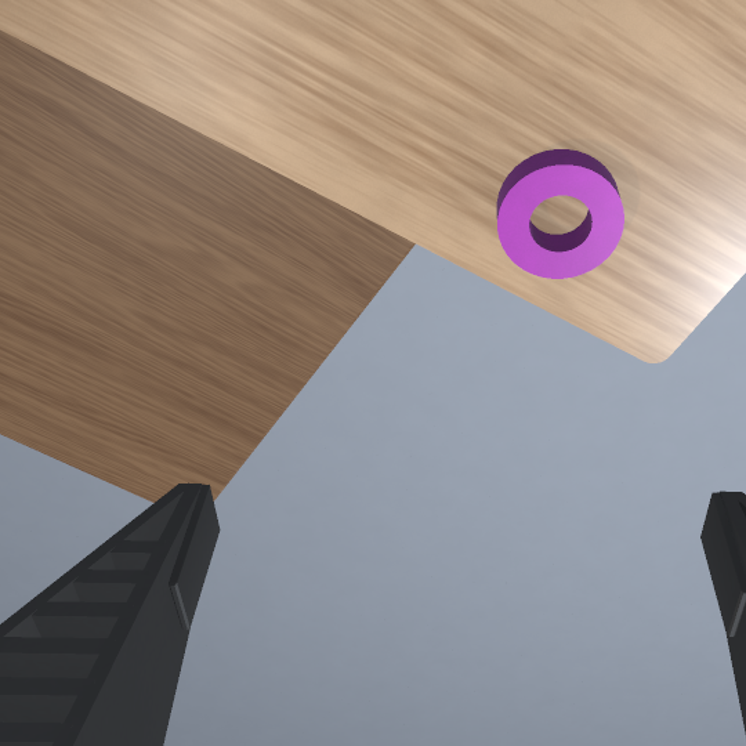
### my fingertips and the surface at (91,141): how far apart in centimeters? Leave out the unit.
39.5

### How far forward, along the gripper's axis, is the roll of tape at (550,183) from the tips of the jaws in centimeters? Leave out the unit.
31.3

### Under 60 centimeters from my fingertips to the surface at (638,83)?
Yes

### Should you shift left or right to be lined up with the roll of tape?
right

